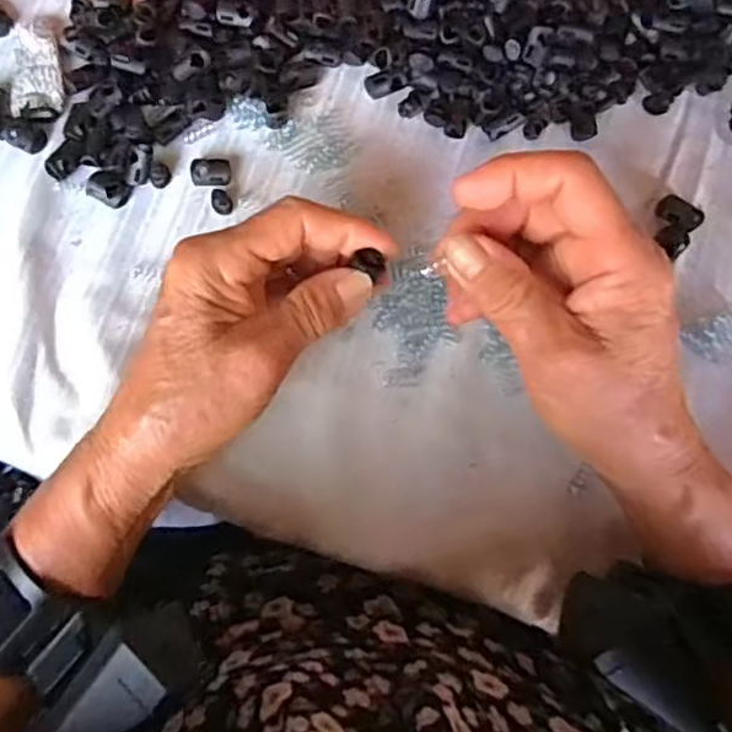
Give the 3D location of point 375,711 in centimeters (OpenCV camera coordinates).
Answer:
(0.1, 11.7, 29.1)

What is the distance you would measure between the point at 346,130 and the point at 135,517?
0.684ft

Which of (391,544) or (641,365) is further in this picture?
(391,544)

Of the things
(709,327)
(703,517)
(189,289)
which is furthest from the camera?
(709,327)

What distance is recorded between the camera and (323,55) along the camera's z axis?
360 millimetres

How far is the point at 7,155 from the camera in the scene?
0.35 m

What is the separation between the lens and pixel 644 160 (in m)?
0.38

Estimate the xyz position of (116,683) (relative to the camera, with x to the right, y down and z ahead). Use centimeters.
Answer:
(-8.6, 10.4, 26.8)

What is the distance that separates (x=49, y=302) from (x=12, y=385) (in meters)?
0.04

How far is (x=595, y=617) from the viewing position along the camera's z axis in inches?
12.49

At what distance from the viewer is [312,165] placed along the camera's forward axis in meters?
0.36

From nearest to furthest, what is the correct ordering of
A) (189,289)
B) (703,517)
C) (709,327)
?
(189,289) < (703,517) < (709,327)

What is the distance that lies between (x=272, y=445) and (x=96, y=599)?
0.325 feet

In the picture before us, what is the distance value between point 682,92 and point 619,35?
1.73 inches

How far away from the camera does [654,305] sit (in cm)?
26.5

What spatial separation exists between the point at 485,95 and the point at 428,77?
30mm

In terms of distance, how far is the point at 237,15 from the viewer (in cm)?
34.4

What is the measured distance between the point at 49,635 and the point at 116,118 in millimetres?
230

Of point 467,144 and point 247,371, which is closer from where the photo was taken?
point 247,371

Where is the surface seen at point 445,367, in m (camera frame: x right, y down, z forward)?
(0.036, -0.002, 0.365)

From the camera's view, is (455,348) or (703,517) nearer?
(703,517)

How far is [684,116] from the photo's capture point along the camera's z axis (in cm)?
38.2

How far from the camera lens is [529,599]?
366 millimetres
